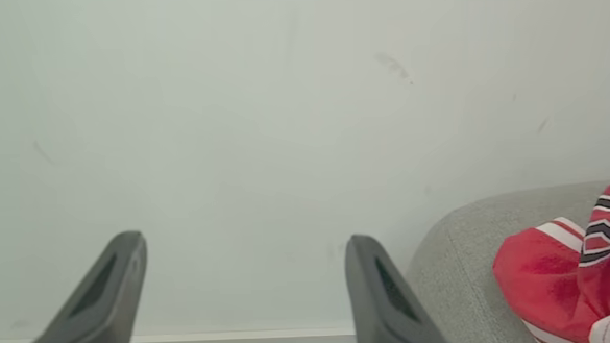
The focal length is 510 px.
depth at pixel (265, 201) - 25in
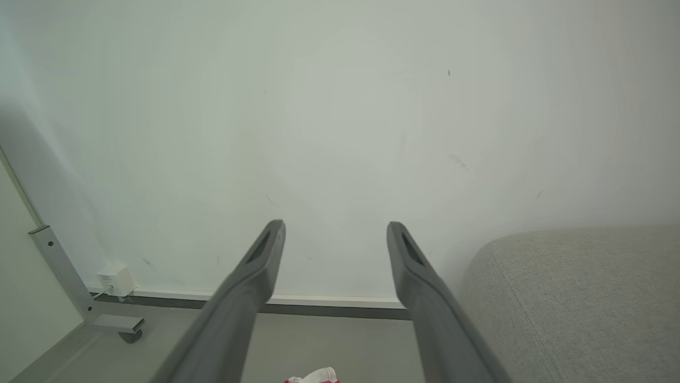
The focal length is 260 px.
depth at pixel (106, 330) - 29in
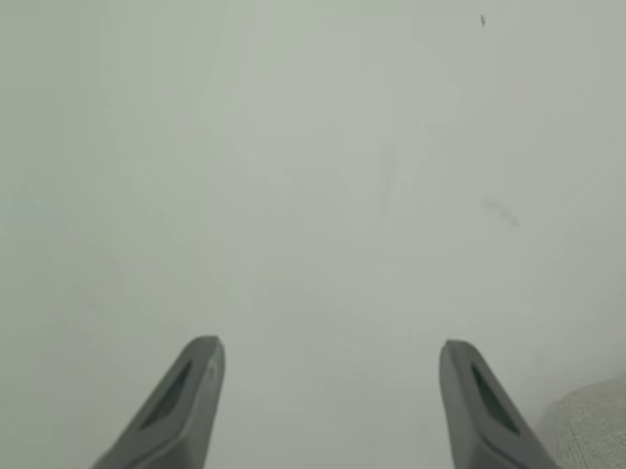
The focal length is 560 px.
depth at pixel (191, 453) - 3in
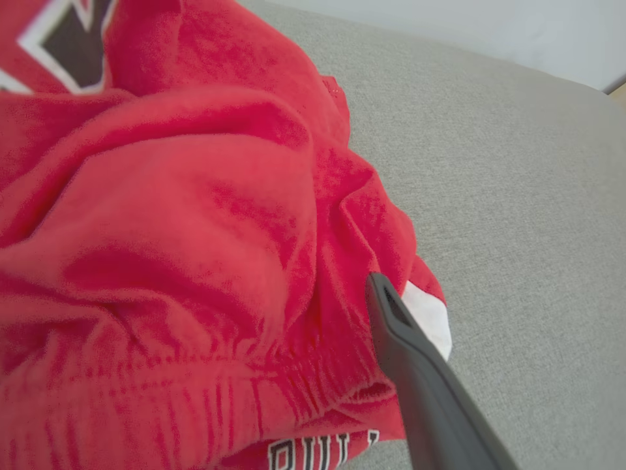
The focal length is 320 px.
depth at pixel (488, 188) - 10in
